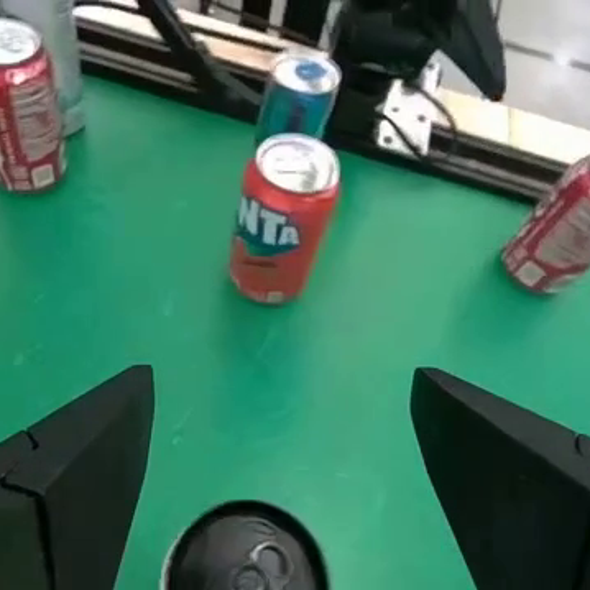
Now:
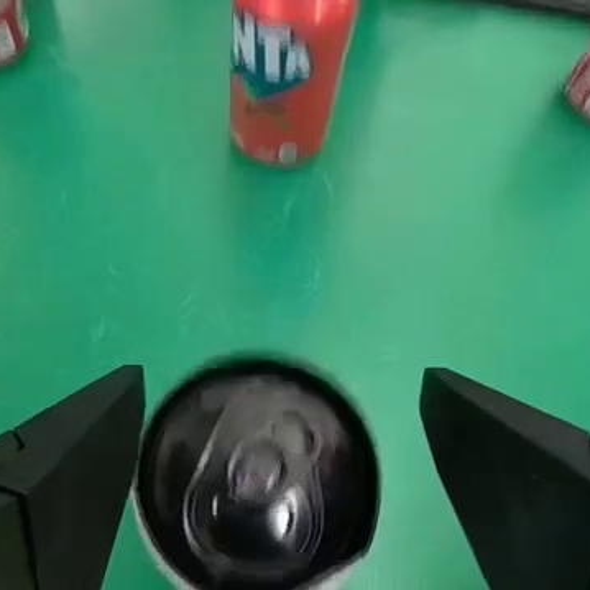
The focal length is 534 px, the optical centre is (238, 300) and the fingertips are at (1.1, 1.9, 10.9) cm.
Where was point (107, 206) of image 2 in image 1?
[119, 324]
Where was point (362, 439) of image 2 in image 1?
[319, 570]
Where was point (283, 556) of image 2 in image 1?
out of view
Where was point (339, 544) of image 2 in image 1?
out of view
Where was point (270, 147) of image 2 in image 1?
[261, 290]
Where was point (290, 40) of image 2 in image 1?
[285, 220]
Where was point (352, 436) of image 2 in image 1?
[312, 567]
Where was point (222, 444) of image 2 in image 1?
[222, 568]
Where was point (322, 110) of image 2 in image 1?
[305, 270]
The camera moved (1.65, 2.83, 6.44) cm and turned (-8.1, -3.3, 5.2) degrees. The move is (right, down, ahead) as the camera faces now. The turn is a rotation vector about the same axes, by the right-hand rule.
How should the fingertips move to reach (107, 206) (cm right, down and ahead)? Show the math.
Match in image 1: (119, 324)
Lens distortion: small
Corrected for the turn = (119, 324) rotated by (8.1, 3.3, -5.2) degrees = (150, 258)
Disparity in y = 258 − 206 = 52 px
Pixels from centre = 258 − 300 = -42 px
Depth = (focal length × move down − pixels from centre × move ahead) / disparity = (534 × 2.83 − (-42) × 6.44) / 52 = (1511.22 − (-270.48)) / 52 = 1781.7 / 52 = 34.3 cm
Right of the camera = (x − centre x) × depth / focal length = (107 − 238) × 34.3 / 534 = -8.4 cm
Down from the camera = (y − centre y) × depth / focal length = (206 − 300) × 34.3 / 534 = -6.0 cm
From the fingertips = (right, down, depth) − fingertips = (-8.4, -6.0, 34.3) − (1.1, 1.9, 10.9) = (-9.5, -7.9, 23.4) cm
Is that point where the fingertips would close? no
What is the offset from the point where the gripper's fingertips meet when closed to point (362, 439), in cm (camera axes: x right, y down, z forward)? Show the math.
Match in image 1: (319, 570)
Lens distortion: small, but the shift is too small to rely on once the turn is undone
Depth by eye ≈ 11.8 cm
Right of the camera = (x − centre x) × depth / focal length = (362 − 238) × 11.8 / 534 = 2.7 cm
Down from the camera = (y − centre y) × depth / focal length = (439 − 300) × 11.8 / 534 = 3.1 cm
From the fingertips = (right, down, depth) − fingertips = (2.7, 3.1, 11.8) − (1.1, 1.9, 10.9) = (1.6, 1.2, 0.9) cm
Is that point where the fingertips would close? maybe
